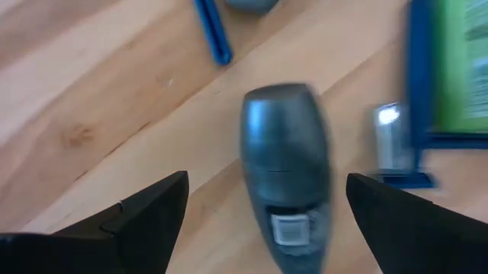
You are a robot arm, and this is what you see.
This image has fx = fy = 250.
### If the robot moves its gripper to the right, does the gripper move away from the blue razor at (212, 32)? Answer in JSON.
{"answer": true}

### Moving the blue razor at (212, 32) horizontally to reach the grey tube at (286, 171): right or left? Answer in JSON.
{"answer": "right"}

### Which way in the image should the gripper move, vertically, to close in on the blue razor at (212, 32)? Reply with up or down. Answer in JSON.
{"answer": "up"}

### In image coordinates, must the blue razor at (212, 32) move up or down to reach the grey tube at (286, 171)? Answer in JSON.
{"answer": "down"}

